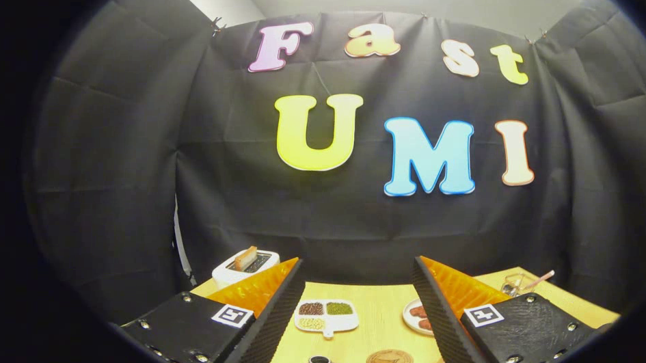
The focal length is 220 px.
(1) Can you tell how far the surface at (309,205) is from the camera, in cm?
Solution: Maybe 75 centimeters.
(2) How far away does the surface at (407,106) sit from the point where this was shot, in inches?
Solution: Around 27 inches.
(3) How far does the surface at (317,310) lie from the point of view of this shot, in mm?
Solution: 513 millimeters, roughly.
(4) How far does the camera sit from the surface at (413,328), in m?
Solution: It's roughly 0.38 meters from the lens.
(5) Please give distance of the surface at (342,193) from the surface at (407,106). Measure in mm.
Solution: Estimated: 410 millimeters.
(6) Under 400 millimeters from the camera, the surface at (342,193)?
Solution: No.
